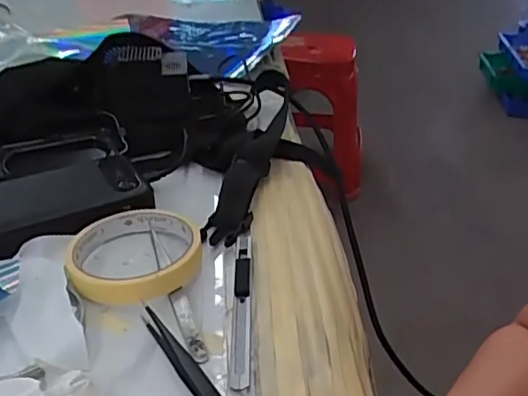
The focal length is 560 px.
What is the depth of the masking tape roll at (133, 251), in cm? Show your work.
Edge pixels: (65, 272), (201, 242)
True span across the line of sight ≈ 9.4 cm
Apparent span = √((201 - 65)² + (272 - 242)²) = 139 px
Distance from the camera = focal length · true span / apparent span = 560 · 9.4 / 139 = 37.9 cm
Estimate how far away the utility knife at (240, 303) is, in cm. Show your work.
Edge pixels: (239, 236), (239, 391)
True span across the line of sight ≈ 9.7 cm
Apparent span = 391 - 236 = 155 px
Distance from the camera = focal length · true span / apparent span = 560 · 9.7 / 155 = 35.0 cm
